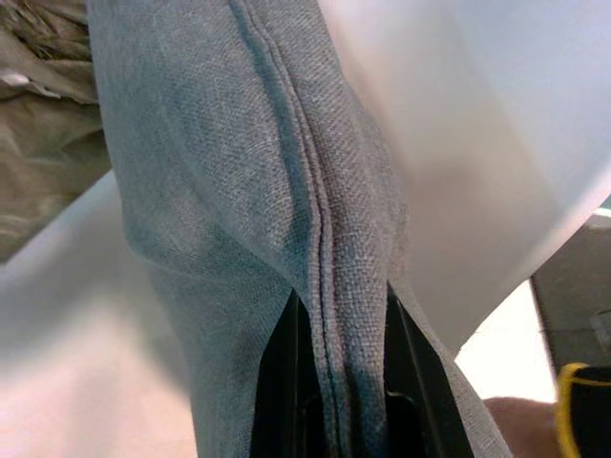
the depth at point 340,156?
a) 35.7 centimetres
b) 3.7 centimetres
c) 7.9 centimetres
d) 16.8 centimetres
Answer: c
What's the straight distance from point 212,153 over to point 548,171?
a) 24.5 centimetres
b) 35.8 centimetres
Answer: b
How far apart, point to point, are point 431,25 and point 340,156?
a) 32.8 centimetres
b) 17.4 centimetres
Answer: a
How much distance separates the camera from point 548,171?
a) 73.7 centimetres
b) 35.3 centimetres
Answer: b
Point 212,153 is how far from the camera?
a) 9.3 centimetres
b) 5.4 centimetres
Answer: a
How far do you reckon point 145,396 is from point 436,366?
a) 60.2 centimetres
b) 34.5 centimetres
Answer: b
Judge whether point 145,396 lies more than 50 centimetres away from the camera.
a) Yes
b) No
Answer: b
